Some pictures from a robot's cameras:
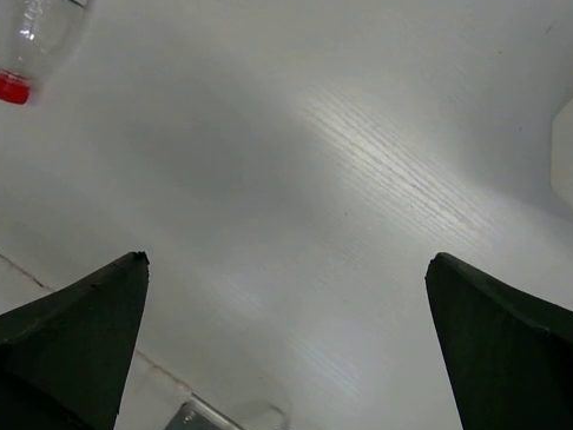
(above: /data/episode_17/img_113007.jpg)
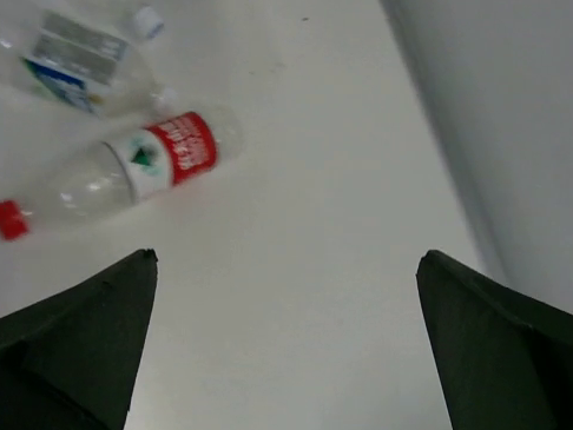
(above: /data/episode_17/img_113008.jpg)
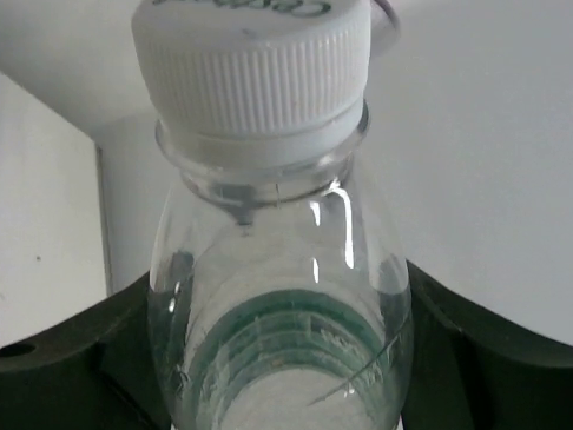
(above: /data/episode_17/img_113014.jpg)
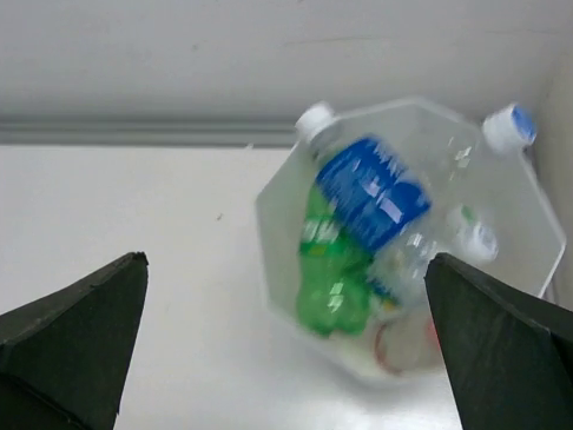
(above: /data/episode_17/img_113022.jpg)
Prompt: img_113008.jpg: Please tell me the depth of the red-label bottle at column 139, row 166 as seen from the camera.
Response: Depth: 15.6 in.

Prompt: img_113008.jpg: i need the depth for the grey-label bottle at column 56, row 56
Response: That's 15.0 in.

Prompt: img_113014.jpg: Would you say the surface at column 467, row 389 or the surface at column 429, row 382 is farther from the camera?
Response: That's the surface at column 429, row 382.

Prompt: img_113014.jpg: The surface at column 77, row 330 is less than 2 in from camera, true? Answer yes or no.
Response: No.

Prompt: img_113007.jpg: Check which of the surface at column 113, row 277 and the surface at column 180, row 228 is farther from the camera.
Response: the surface at column 180, row 228

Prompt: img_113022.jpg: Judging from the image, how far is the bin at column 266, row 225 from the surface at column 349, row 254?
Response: Just about 2.7 in.

